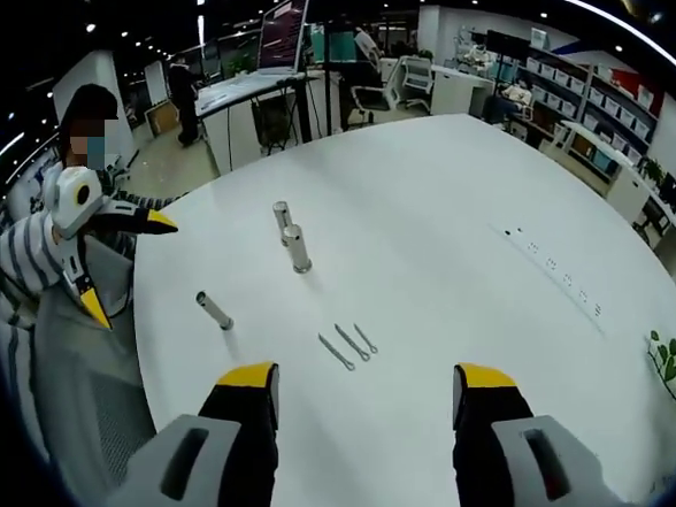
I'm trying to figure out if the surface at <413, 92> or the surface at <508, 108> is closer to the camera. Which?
the surface at <508, 108>
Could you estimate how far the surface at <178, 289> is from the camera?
0.30 metres
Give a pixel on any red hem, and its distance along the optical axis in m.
not visible
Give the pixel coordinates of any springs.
not found
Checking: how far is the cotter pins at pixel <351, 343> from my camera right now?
0.24 metres
